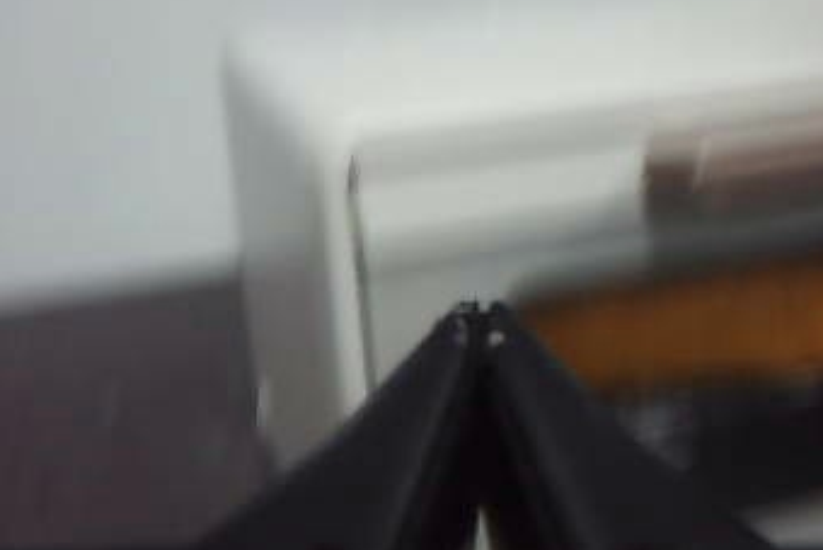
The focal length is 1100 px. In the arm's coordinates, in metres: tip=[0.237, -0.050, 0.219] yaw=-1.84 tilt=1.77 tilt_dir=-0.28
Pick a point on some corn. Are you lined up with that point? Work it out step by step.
Corn: pixel (703, 323)
Going straight down, the gripper lands: below the image
Gap right in the image ≈ 0.056 m
Gap up in the image ≈ 0.165 m
Image right, in the arm's axes = (cos(yaw), sin(yaw)) = (cos(-1.84), sin(-1.84)) = (-0.266, -0.964)
Image up, in the arm's axes = (-sin(yaw), cos(yaw)) = (0.964, -0.266)
Move = gap right × image right + gap up × image up = 0.056 × (-0.266, -0.964) + 0.165 × (0.964, -0.266) = (0.144, -0.098) m
Goal = tip + move = (0.237, -0.050) + (0.144, -0.098) = (0.381, -0.148) m
Length of the move = √(0.144² + (-0.098)²) = 0.174 m
Lined up (within 0.02 m)? 0.174 ≥ 0.02, so no
